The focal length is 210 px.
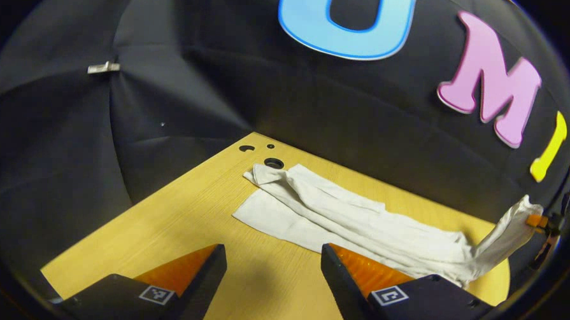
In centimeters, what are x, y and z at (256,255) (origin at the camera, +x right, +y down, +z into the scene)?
(-4.4, 17.6, 29.5)

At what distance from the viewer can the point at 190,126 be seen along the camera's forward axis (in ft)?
2.128

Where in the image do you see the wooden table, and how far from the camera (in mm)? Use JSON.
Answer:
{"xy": [175, 222], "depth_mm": 305}

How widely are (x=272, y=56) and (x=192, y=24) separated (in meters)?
0.292

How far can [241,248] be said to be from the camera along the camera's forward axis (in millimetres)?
301

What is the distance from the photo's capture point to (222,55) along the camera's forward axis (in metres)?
0.483

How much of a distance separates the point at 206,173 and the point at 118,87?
433 millimetres

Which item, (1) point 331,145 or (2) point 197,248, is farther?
(1) point 331,145

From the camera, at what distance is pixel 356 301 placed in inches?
2.88

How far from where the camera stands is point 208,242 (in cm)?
29.3

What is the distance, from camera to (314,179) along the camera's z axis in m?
0.529

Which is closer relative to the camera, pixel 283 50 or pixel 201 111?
pixel 283 50

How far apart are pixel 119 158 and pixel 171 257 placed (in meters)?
0.528

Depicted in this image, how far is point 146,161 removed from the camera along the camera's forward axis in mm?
617

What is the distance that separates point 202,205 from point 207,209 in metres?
0.015

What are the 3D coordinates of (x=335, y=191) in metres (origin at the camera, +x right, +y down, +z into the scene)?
(0.128, 0.092, 0.501)

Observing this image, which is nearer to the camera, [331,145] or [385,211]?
[385,211]

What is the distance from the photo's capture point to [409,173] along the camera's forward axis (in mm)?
523
